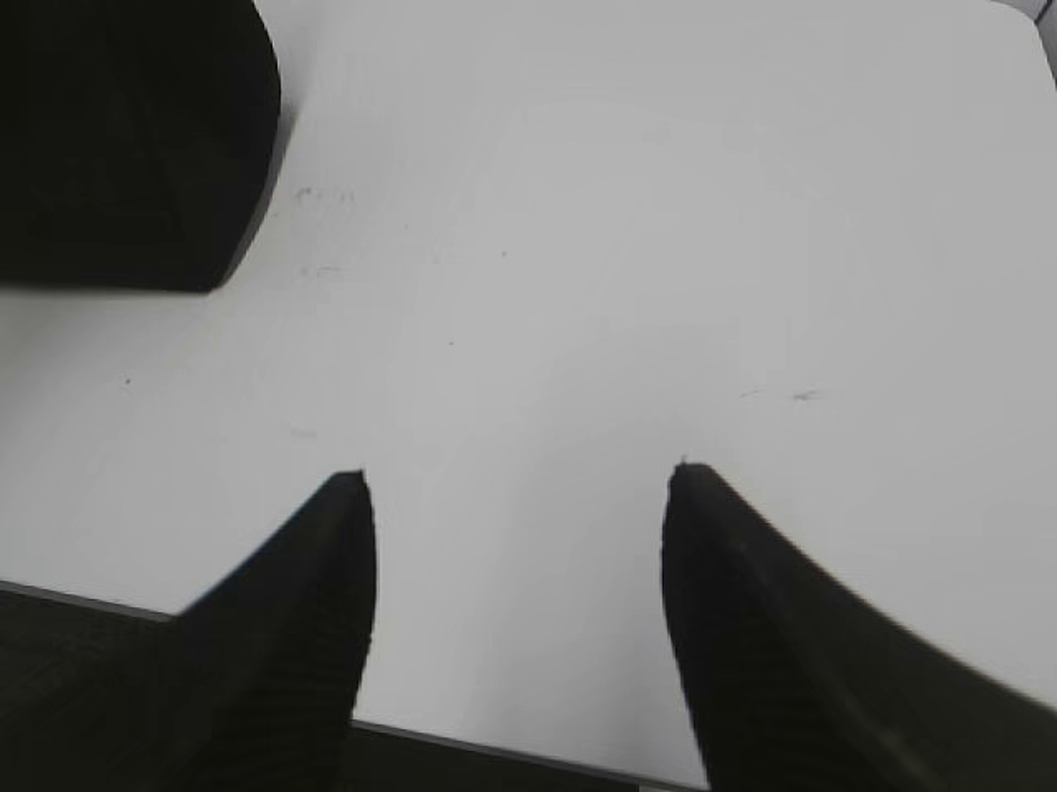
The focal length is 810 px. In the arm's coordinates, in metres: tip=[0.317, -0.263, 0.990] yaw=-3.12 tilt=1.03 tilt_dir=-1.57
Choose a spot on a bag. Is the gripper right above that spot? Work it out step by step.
Bag: pixel (134, 134)
Where the gripper would land: (496, 767)
Error right in the picture ≈ -0.138 m
Error up in the picture ≈ 0.200 m
Picture right, in the arm's axes = (cos(yaw), sin(yaw)) = (cos(-3.12), sin(-3.12)) = (-1.000, -0.022)
Picture up, in the arm's axes = (-sin(yaw), cos(yaw)) = (0.022, -1.000)
Move = error right · picture right + error up · picture up = -0.138 · (-1.000, -0.022) + 0.200 · (0.022, -1.000) = (0.142, -0.197) m
Goal = tip + move = (0.317, -0.263) + (0.142, -0.197) = (0.459, -0.460) m
Distance to move = √(0.142² + (-0.197)²) = 0.243 m
Lined up (within 0.02 m)? 0.243 ≥ 0.02, so no
